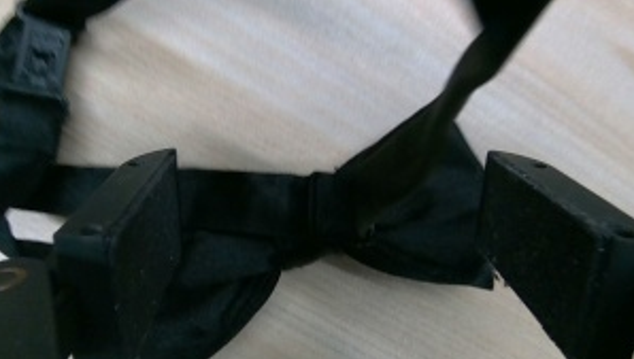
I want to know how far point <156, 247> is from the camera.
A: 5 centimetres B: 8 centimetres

B: 8 centimetres

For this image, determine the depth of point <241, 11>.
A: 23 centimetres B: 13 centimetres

B: 13 centimetres

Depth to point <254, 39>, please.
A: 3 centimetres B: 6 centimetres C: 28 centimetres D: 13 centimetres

D: 13 centimetres

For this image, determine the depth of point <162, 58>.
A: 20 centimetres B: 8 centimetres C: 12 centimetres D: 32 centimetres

C: 12 centimetres

